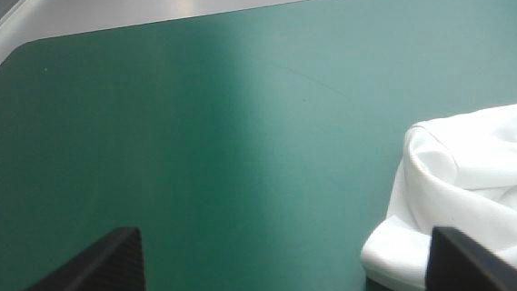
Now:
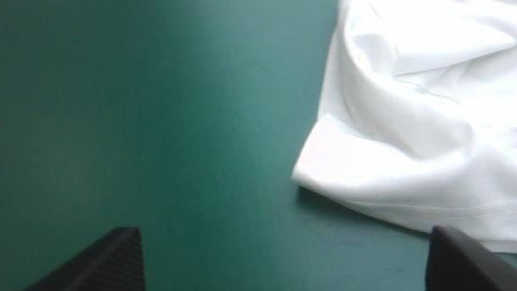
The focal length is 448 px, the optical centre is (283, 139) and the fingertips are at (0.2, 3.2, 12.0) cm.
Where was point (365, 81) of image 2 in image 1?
[430, 187]
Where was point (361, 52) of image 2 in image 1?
[424, 164]
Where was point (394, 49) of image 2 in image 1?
[455, 164]
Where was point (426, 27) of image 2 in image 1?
[483, 155]
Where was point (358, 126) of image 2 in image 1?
[422, 230]
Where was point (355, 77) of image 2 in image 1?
[421, 186]
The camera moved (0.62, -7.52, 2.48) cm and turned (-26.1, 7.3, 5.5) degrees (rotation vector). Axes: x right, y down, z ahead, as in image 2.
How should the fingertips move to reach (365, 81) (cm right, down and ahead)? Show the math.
In image 1: (430, 187)
Lens distortion: small
Corrected for the turn = (430, 187) rotated by (26.1, -7.3, -5.5) degrees = (369, -34)
Shift in y = -34 - 81 = -115 px
Pixels from centre = -34 - 139 = -173 px
Depth = (focal length × move down - pixels from centre × move ahead) / shift = (448 × (-7.52) - (-173) × 2.48) / (-115) = (-3368.96 - (-429.04)) / (-115) = -2939.92 / (-115) = 25.6 cm
Right of the camera = (x - centre x) × depth / focal length = (365 - 283) × 25.6 / 448 = 4.7 cm
Down from the camera = (y - centre y) × depth / focal length = (81 - 139) × 25.6 / 448 = -3.3 cm
Offset = (right, down, depth) - fingertips = (4.7, -3.3, 25.6) - (0.2, 3.2, 12.0) = (4.5, -6.5, 13.6) cm
Between the fingers? no
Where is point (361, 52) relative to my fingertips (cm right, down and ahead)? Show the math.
In image 1: (424, 164)
Lens distortion: small
Corrected for the turn = (424, 164) rotated by (26.1, -7.3, -5.5) degrees = (364, -60)
Shift in y = -60 - 52 = -112 px
Pixels from centre = -60 - 139 = -199 px
Depth = (focal length × move down - pixels from centre × move ahead) / shift = (448 × (-7.52) - (-199) × 2.48) / (-112) = (-3368.96 - (-493.52)) / (-112) = -2875.44 / (-112) = 25.7 cm
Right of the camera = (x - centre x) × depth / focal length = (361 - 283) × 25.7 / 448 = 4.5 cm
Down from the camera = (y - centre y) × depth / focal length = (52 - 139) × 25.7 / 448 = -5.0 cm
Offset = (right, down, depth) - fingertips = (4.5, -5.0, 25.7) - (0.2, 3.2, 12.0) = (4.3, -8.2, 13.7) cm
Between the fingers? no
